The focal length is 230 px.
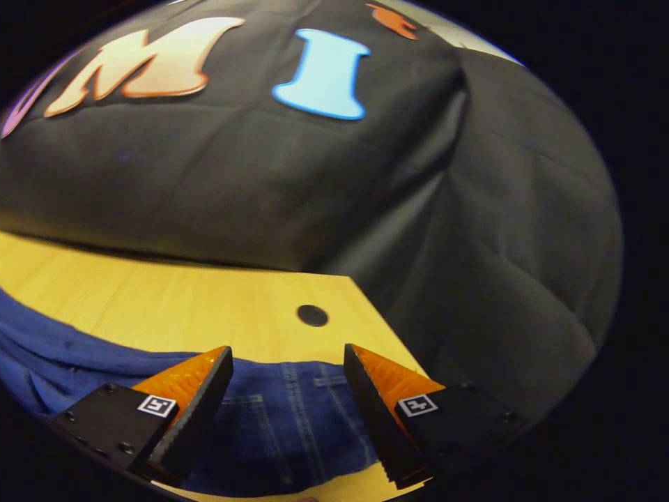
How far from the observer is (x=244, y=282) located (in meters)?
0.36

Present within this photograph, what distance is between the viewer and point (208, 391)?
0.08 meters

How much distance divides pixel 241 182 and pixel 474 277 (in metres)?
0.63

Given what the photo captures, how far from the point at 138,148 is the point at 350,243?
0.48m

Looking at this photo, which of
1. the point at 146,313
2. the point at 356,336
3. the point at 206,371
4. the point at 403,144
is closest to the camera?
the point at 206,371

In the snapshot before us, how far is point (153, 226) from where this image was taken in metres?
0.27

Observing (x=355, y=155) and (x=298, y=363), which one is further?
(x=355, y=155)

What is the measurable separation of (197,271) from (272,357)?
221 mm

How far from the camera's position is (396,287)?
0.69 m

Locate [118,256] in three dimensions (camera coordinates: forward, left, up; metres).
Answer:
(0.257, 0.383, -0.009)

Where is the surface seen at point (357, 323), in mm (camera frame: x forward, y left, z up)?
(368, -43, -142)

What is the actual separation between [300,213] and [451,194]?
0.47 metres

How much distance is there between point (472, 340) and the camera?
521mm

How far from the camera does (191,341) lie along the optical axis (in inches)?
8.00

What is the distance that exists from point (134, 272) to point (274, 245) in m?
0.27

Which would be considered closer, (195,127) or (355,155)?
(195,127)

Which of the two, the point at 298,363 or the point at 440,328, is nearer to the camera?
the point at 298,363

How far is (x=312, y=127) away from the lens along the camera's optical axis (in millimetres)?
310

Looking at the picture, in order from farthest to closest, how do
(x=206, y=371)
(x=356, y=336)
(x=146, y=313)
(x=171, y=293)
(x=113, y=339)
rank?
(x=356, y=336), (x=171, y=293), (x=146, y=313), (x=113, y=339), (x=206, y=371)

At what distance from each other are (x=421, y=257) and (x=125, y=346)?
72.3 centimetres

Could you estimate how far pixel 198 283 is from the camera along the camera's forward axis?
12.13 inches

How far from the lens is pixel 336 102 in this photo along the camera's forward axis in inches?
11.73

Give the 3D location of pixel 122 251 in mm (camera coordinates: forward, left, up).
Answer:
(266, 377, 3)
